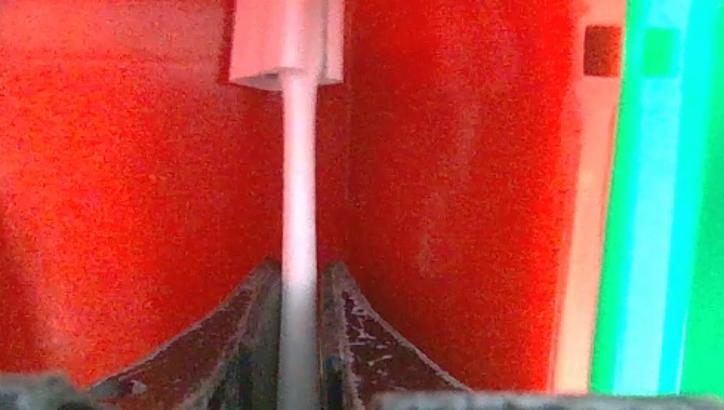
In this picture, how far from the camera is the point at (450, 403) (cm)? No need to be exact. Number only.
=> 3
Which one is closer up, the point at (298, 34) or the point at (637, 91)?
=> point at (637, 91)
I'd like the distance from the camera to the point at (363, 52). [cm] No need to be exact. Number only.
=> 13
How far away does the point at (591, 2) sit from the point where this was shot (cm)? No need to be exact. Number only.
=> 8
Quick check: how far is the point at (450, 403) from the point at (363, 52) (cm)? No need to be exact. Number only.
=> 11
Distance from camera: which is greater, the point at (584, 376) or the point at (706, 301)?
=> point at (706, 301)
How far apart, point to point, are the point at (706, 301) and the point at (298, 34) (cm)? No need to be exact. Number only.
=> 15
